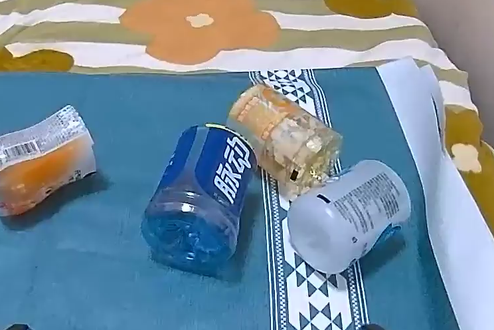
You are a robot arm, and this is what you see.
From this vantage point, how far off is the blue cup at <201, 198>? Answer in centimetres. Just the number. 31.6
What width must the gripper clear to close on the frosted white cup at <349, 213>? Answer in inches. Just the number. 2.2
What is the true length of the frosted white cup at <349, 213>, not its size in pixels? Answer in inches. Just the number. 3.7
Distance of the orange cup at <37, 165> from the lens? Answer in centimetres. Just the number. 34.9
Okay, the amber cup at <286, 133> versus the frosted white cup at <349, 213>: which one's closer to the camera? frosted white cup
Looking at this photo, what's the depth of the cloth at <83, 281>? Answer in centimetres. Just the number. 34.7
